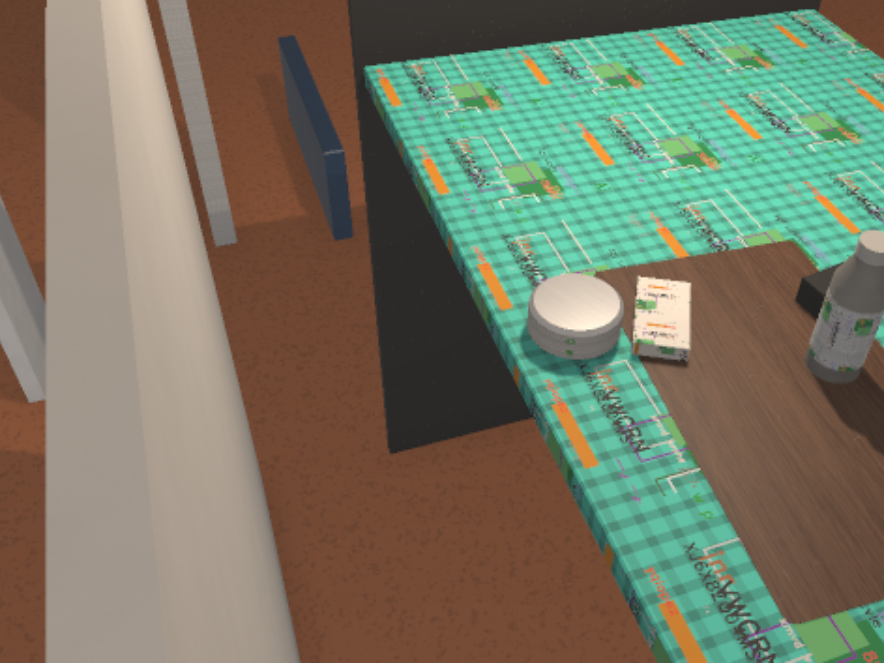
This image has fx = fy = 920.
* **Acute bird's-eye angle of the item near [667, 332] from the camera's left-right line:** 78°
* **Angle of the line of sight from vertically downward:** 47°
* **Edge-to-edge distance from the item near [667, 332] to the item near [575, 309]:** 1.1 cm
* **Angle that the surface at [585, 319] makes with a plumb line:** 90°
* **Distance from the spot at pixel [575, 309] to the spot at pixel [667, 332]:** 8.6 cm
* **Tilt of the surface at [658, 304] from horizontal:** 0°
